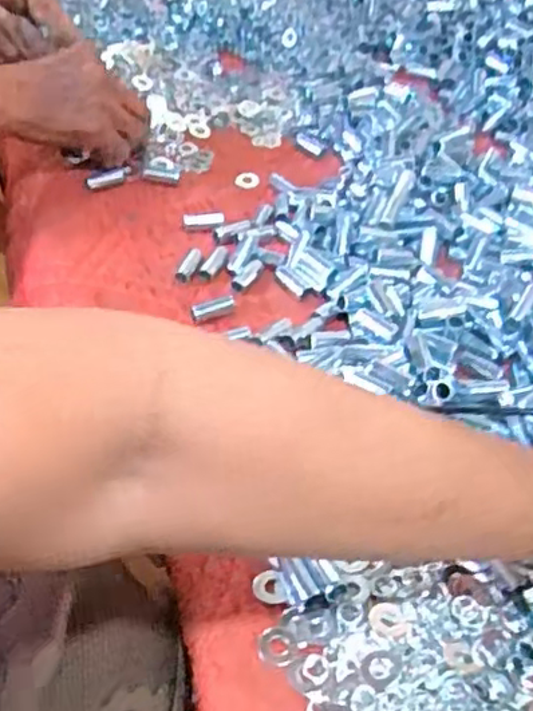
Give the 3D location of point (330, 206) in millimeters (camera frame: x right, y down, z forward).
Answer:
(55, -125, 684)

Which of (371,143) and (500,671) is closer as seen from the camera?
(500,671)

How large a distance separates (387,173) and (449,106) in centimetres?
19.4

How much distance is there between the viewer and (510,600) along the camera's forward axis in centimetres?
41.4

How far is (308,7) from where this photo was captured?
0.981 metres

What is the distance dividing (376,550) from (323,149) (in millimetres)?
538

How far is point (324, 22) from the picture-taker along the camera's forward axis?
951 mm

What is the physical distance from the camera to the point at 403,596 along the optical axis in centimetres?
41.2

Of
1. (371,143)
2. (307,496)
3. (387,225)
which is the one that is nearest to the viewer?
(307,496)

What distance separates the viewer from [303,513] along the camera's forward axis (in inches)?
11.31

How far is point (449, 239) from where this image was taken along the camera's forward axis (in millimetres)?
654

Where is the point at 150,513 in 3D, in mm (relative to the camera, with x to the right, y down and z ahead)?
(-41, 56, 269)

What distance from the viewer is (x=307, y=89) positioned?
835 mm

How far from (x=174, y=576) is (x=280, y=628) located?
0.067 meters

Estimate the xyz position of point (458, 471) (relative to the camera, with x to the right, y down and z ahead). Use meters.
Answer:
(0.079, 0.048, 0.313)

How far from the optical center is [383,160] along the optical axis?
720mm

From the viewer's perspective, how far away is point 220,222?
671mm

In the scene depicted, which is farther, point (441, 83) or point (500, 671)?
point (441, 83)

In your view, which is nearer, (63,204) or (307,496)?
(307,496)

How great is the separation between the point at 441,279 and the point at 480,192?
138 millimetres

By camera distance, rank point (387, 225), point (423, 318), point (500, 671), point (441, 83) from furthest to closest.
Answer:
point (441, 83) → point (387, 225) → point (423, 318) → point (500, 671)

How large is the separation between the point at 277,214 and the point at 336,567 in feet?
1.174

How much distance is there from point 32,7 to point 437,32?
432 millimetres
